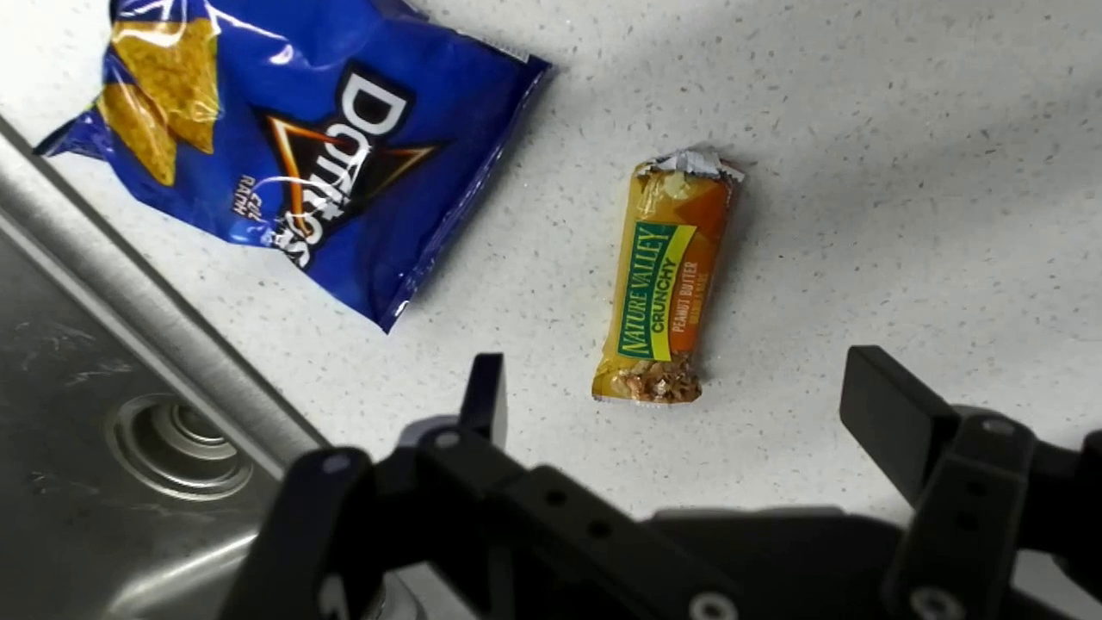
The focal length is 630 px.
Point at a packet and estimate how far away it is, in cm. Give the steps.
Location: (683, 195)
Endpoints: (618, 269), (709, 286)
Span in pixels = √((709 − 618)² + (286 − 269)²) = 93 px
Real span ≈ 3.9 cm
Distance from the camera = focal length × real span ÷ span in pixels = 630 × 3.9 ÷ 93 = 26.4 cm
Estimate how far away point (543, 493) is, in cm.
9.0
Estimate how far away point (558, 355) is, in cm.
31.8
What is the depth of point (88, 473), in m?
0.540
